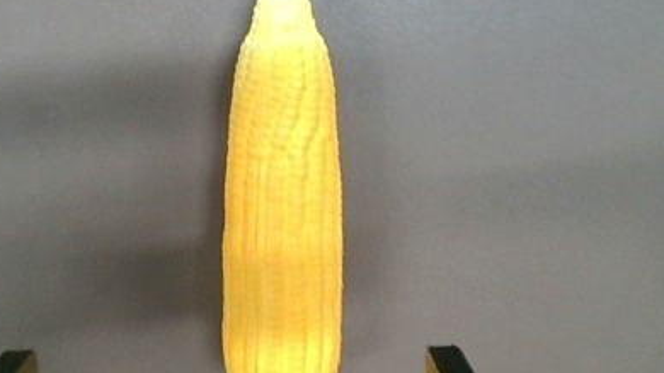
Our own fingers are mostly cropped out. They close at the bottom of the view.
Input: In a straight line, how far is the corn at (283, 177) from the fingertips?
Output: About 3.6 in
